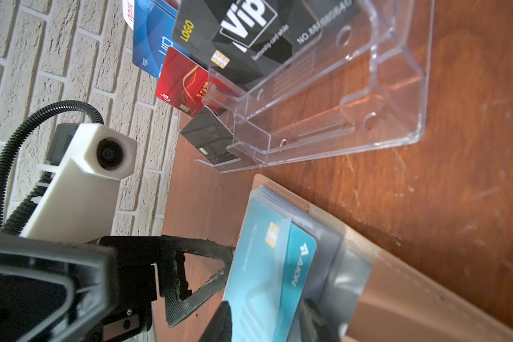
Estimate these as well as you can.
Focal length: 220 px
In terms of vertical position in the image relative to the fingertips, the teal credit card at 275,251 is further up.
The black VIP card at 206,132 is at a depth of 18 centimeters.
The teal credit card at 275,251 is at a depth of 11 centimeters.
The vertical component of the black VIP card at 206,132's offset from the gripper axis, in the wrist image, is 4 centimeters up.
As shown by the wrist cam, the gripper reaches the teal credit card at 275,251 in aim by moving up.
